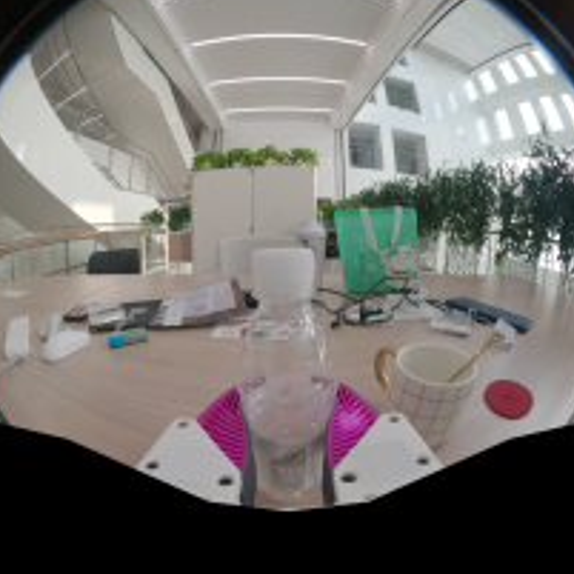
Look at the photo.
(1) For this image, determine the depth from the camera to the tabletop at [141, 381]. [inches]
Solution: Roughly 10.9 in.
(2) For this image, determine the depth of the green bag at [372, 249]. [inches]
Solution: Roughly 26.6 in.
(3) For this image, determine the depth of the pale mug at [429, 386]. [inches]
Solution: Roughly 6.2 in.
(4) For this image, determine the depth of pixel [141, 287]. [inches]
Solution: Roughly 33.0 in.
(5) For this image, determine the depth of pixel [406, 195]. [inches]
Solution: Roughly 134.4 in.
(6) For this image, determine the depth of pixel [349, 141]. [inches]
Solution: Roughly 252.4 in.
